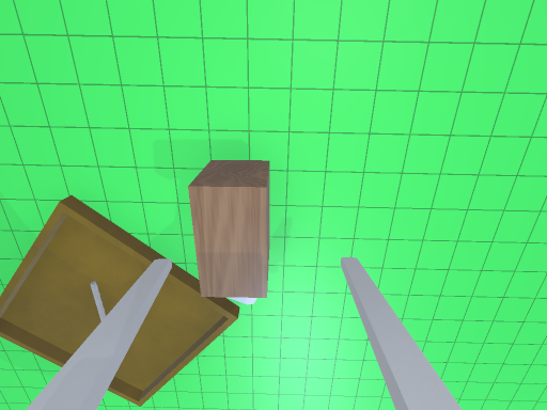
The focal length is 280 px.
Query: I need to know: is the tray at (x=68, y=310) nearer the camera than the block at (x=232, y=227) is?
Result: no
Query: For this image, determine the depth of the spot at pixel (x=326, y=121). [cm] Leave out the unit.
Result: 23.0
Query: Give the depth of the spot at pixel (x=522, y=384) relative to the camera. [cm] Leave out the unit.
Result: 35.0
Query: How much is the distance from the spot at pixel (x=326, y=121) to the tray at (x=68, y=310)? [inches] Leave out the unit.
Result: 13.1
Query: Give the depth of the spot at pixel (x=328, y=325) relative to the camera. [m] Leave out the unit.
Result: 0.317
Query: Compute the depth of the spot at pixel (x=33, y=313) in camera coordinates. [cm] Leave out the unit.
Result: 31.2
